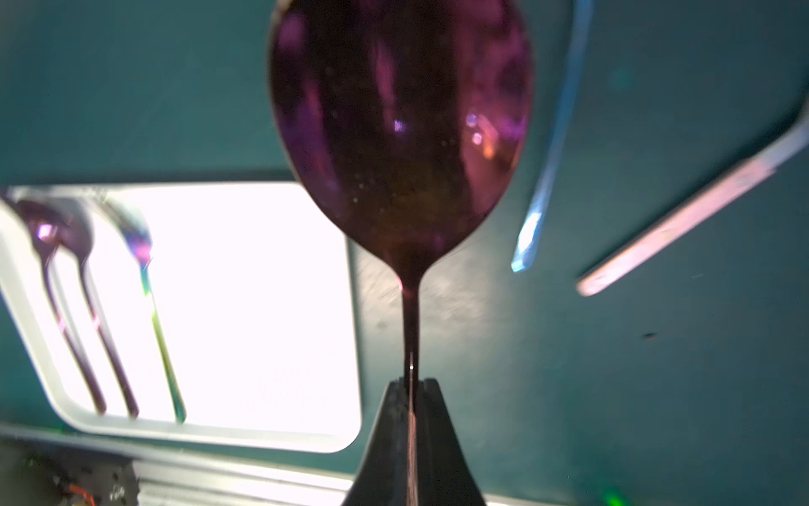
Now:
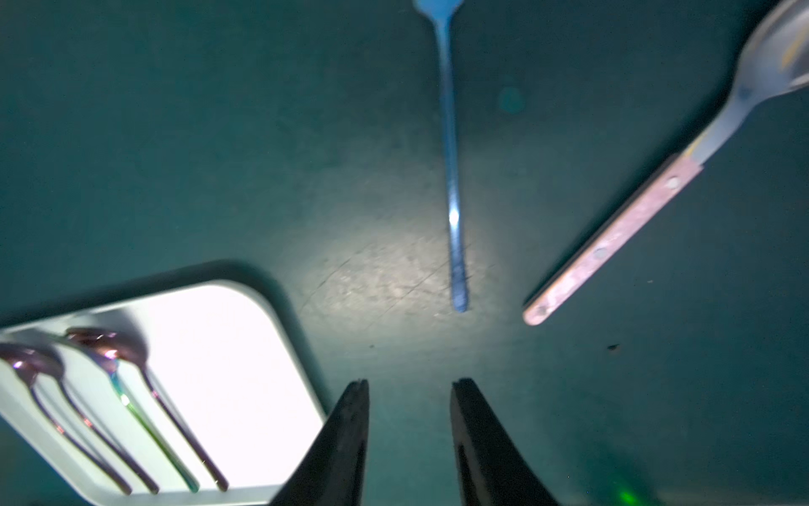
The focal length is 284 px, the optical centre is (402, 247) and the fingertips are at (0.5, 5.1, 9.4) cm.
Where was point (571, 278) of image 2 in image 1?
[632, 254]
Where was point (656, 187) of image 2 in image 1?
[729, 182]
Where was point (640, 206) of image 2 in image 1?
[711, 197]
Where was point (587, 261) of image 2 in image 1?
[651, 240]
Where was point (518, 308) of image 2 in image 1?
[574, 278]
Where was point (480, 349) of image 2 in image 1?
[525, 314]
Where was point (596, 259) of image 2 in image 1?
[660, 239]
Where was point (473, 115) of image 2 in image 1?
[581, 92]
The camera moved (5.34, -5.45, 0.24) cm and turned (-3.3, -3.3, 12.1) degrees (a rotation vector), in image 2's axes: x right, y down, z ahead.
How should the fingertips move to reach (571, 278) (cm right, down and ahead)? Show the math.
Same point in image 1: (632, 254)
Lens distortion: small
With the camera's turn undone = (632, 254) rotated by (3.3, 3.3, -12.1) degrees = (656, 185)
Shift in y = 185 - 278 = -93 px
Pixels from centre = 185 - 247 = -62 px
Depth = (focal length * move down - pixels from centre * move ahead) / shift = (284 * (-5.45) - (-62) * 0.24) / (-93) = (-1547.8 - (-14.88)) / (-93) = -1532.92 / (-93) = 16.5 cm
Right of the camera = (x - centre x) * depth / focal length = (571 - 402) * 16.5 / 284 = 9.8 cm
Down from the camera = (y - centre y) * depth / focal length = (278 - 247) * 16.5 / 284 = 1.8 cm
Offset = (right, down, depth) - fingertips = (9.8, 1.8, 16.5) - (0.5, 5.1, 9.4) = (9.3, -3.3, 7.1) cm
Would closing now pinch that exact spot? no
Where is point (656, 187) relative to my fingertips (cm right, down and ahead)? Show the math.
Same point in image 1: (729, 182)
Lens distortion: small
With the camera's turn undone = (729, 182) rotated by (3.3, 3.3, -12.1) degrees = (753, 83)
Shift in y = 83 - 187 = -104 px
Pixels from centre = 83 - 247 = -164 px
Depth = (focal length * move down - pixels from centre * move ahead) / shift = (284 * (-5.45) - (-164) * 0.24) / (-104) = (-1547.8 - (-39.36)) / (-104) = -1508.44 / (-104) = 14.5 cm
Right of the camera ≈ 13.0 cm
Down from the camera ≈ -2.9 cm
Offset = (right, down, depth) - fingertips = (13.0, -2.9, 14.5) - (0.5, 5.1, 9.4) = (12.5, -8.0, 5.1) cm
Would closing now pinch that exact spot? no
